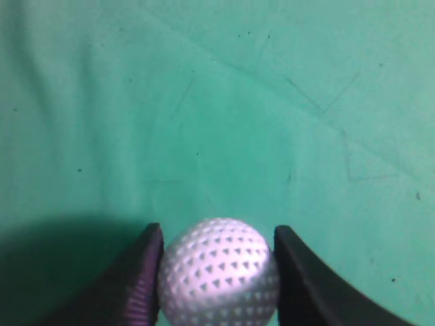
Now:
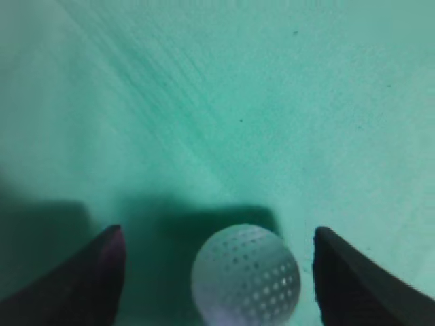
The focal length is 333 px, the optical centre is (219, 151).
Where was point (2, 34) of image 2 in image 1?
out of view
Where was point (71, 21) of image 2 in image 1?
out of view
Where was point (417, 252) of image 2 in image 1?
out of view
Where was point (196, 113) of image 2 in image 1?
out of view
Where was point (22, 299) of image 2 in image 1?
on the gripper
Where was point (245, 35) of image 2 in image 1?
out of view
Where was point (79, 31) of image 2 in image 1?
out of view
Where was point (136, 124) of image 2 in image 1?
out of view
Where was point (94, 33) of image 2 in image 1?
out of view
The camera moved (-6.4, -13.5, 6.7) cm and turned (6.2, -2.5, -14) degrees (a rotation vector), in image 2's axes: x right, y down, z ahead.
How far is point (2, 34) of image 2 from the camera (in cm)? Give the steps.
Match in image 1: out of view, so can't triangulate
Depth by eye: about 17.1 cm
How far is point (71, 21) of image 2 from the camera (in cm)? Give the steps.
Match in image 1: out of view, so can't triangulate
Depth by eye: about 16.8 cm
